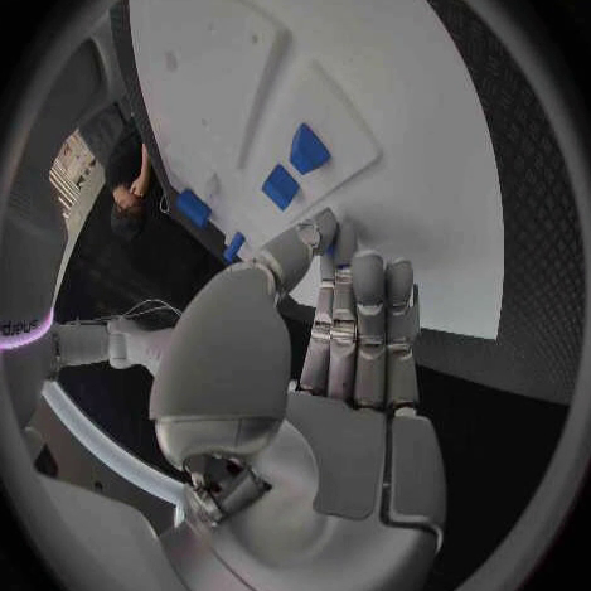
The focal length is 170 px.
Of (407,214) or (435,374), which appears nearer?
(407,214)

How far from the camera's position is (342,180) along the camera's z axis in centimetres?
9.1

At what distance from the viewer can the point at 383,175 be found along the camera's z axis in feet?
0.26

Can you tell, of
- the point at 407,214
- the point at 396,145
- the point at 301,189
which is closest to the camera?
the point at 396,145

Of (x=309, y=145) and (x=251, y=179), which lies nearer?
(x=309, y=145)

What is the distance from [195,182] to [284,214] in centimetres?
16.4

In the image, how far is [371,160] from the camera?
7.1cm

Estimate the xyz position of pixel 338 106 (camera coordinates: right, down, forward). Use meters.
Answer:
(0.019, -0.068, 0.059)

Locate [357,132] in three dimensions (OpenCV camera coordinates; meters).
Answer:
(0.029, -0.060, 0.064)

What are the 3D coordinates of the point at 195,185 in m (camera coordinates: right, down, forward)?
(-0.155, -0.137, 0.223)

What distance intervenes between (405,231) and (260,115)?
0.369 feet

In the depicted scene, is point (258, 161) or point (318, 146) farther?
point (258, 161)

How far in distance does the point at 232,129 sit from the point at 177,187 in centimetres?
27.0

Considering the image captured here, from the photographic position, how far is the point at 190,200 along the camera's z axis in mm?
250

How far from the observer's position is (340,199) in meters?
0.11

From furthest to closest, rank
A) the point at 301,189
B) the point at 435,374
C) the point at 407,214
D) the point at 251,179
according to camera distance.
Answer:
the point at 435,374 > the point at 251,179 > the point at 301,189 > the point at 407,214

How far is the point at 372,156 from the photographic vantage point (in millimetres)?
69

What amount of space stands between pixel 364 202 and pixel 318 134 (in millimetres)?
47

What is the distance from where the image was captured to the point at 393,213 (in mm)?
95

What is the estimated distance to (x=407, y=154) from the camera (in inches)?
2.47

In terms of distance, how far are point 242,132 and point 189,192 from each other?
21.4cm

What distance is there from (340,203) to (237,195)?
0.13 metres

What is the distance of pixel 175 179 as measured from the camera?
252 mm
